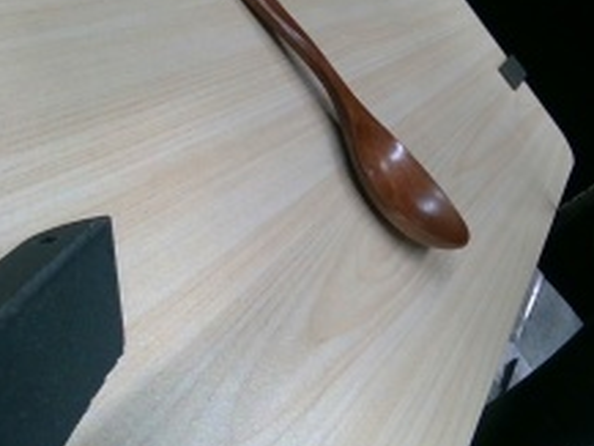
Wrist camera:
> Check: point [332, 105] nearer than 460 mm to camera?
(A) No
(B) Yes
B
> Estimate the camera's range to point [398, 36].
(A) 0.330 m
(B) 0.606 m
A
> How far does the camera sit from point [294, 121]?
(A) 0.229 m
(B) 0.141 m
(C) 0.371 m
A
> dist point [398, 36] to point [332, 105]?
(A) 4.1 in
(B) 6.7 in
A
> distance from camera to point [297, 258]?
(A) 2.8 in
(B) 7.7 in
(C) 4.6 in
B
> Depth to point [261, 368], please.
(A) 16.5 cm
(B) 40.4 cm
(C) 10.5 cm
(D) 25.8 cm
A
